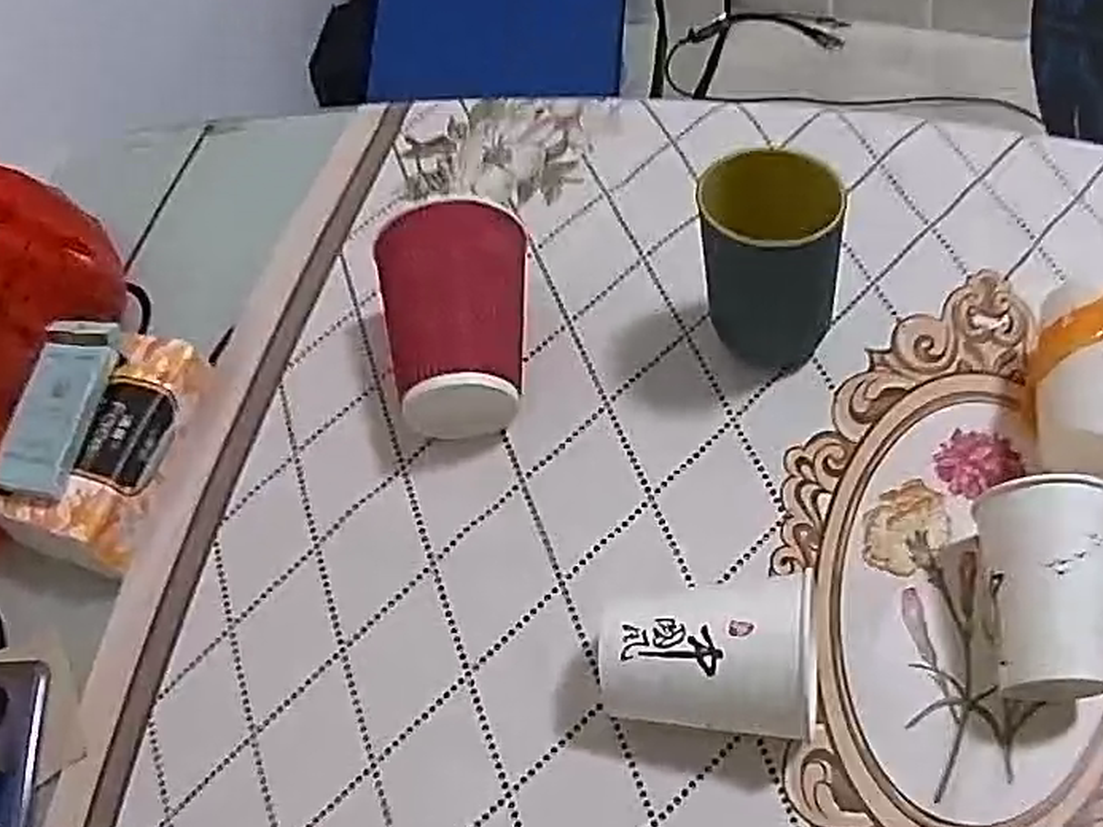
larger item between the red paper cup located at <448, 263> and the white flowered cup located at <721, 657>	The red paper cup
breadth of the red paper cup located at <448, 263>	7 cm
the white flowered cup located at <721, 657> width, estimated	6 cm
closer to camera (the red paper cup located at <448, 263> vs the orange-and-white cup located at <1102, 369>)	The orange-and-white cup
